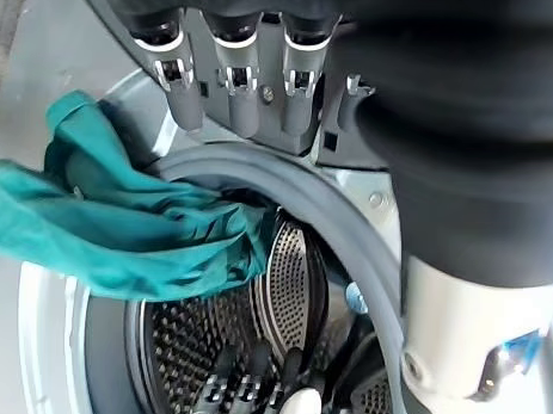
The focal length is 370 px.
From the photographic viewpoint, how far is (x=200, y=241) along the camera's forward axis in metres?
0.325

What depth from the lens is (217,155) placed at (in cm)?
28.6

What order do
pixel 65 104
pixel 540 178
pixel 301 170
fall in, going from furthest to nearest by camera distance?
pixel 65 104
pixel 301 170
pixel 540 178

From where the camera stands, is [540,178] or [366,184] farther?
[366,184]

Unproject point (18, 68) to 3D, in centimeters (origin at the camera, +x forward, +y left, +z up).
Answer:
(41.5, 27.7, 14.9)

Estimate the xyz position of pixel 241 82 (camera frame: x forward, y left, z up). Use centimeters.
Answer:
(15.7, 1.4, 5.2)

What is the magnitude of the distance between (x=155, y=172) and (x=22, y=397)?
297mm

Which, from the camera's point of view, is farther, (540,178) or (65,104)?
(65,104)

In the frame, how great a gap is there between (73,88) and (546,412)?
42.5 centimetres

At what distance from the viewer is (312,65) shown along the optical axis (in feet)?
0.462

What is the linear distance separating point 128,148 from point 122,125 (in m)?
0.021

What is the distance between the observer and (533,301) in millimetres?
65

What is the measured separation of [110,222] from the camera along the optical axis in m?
0.302

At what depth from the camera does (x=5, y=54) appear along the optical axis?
445 millimetres

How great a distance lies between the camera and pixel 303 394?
0.265m

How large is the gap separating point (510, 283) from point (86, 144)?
336 millimetres

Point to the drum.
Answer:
(262, 315)

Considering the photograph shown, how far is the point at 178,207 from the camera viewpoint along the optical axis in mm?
322
